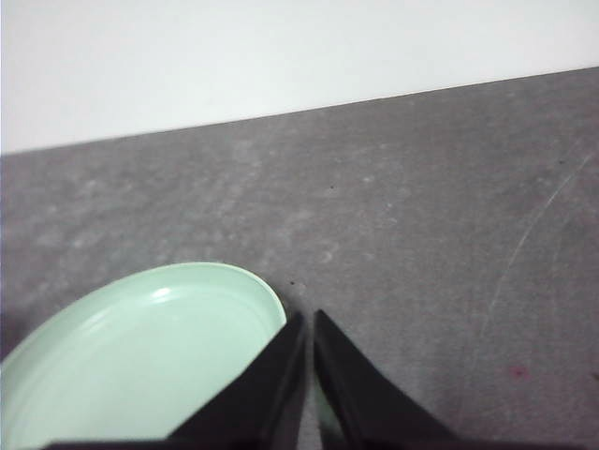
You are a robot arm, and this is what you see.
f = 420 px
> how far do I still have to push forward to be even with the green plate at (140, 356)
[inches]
5.5 in
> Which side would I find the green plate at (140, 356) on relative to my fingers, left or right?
left
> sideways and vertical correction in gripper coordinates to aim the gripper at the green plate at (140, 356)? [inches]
left 4.6 in, down 4.9 in
